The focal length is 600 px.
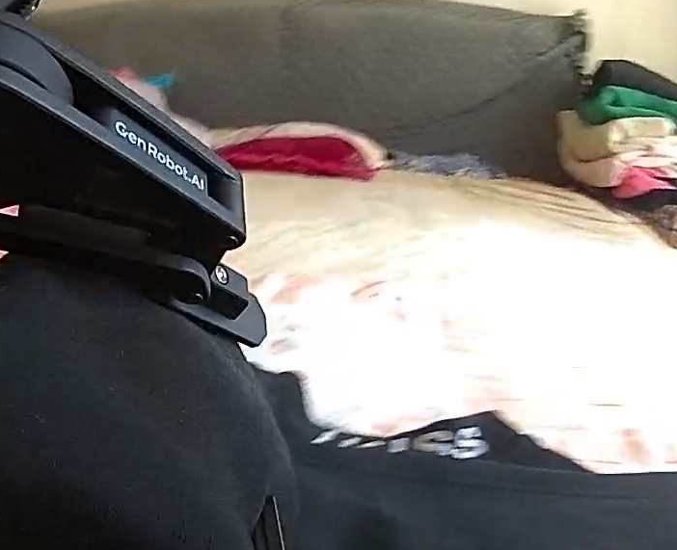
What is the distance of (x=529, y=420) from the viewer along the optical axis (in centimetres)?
38.3

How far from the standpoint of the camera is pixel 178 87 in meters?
2.01

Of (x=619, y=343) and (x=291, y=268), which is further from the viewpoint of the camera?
(x=291, y=268)

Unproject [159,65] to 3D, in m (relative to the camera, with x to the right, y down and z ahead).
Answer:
(-0.617, -0.788, 2.009)

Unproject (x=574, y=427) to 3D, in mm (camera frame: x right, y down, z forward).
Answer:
(165, 97, 376)

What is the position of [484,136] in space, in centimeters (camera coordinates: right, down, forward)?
(50.6, -47.9, 195.2)

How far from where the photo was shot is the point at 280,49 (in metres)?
1.99

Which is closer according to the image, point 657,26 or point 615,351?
point 615,351

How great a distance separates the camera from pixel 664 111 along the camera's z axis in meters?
1.54

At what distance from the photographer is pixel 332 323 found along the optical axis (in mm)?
523

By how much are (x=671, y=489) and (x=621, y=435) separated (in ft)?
0.31

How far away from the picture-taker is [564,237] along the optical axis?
3.380 ft

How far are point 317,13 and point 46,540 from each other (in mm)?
2153

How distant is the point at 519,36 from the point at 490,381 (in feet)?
6.05

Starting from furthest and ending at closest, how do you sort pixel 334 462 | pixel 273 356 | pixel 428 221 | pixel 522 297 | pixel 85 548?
pixel 428 221
pixel 522 297
pixel 273 356
pixel 334 462
pixel 85 548

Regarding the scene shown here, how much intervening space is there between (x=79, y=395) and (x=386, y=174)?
1593mm

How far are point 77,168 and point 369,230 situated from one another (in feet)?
2.79

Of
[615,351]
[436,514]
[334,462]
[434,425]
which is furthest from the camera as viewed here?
[615,351]

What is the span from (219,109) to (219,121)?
4.6cm

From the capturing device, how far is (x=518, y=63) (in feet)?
6.29

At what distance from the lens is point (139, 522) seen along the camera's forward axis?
8.0 cm

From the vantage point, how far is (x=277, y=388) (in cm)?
34.8

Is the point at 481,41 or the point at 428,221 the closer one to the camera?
the point at 428,221
